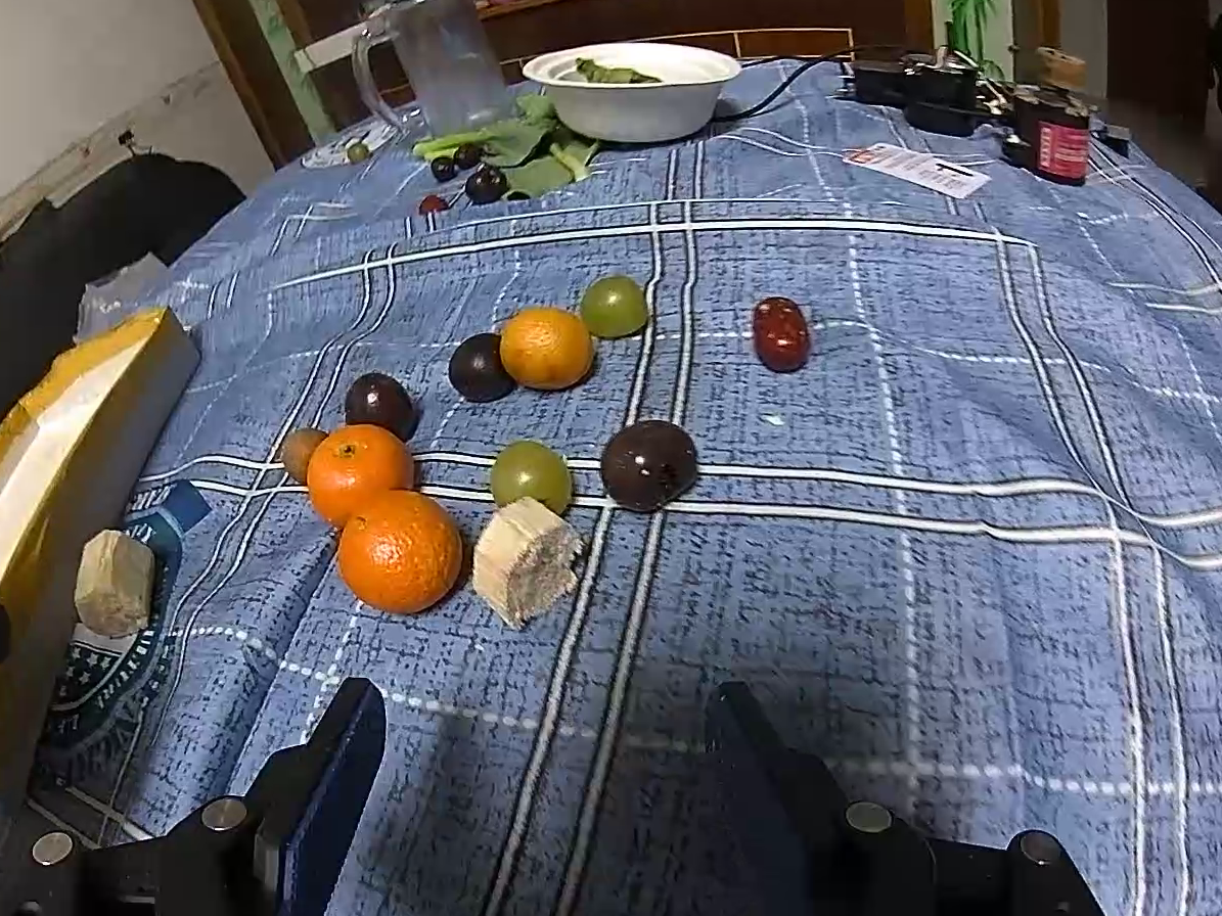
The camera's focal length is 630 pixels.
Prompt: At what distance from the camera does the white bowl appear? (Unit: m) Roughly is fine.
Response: 0.33m

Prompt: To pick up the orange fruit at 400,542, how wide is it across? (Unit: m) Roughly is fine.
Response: 0.03m

